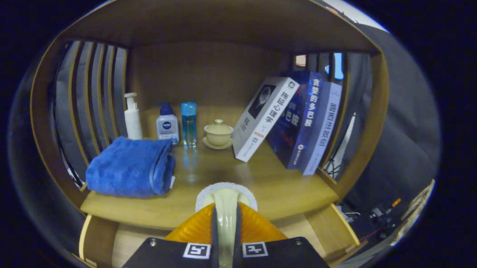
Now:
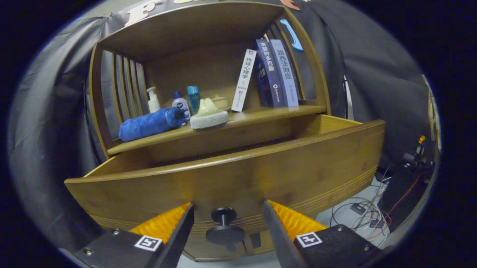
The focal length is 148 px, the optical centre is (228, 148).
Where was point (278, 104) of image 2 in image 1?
[292, 166]
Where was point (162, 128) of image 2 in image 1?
[145, 195]
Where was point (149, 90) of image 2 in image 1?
[128, 96]
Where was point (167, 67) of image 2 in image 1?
[161, 59]
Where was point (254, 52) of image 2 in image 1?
[296, 86]
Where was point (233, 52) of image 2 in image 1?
[257, 60]
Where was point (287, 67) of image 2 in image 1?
[329, 130]
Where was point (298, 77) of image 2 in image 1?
[332, 145]
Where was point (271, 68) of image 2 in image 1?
[309, 123]
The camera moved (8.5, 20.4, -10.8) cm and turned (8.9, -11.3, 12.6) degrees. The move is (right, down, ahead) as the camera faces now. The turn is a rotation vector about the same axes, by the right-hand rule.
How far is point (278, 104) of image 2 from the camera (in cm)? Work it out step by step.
In image 1: (292, 166)
Lens distortion: too large to triangulate
Depth by eye ≈ 39.9 cm
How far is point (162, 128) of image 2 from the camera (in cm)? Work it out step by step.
In image 1: (145, 195)
Lens distortion: too large to triangulate
Depth by eye ≈ 32.5 cm
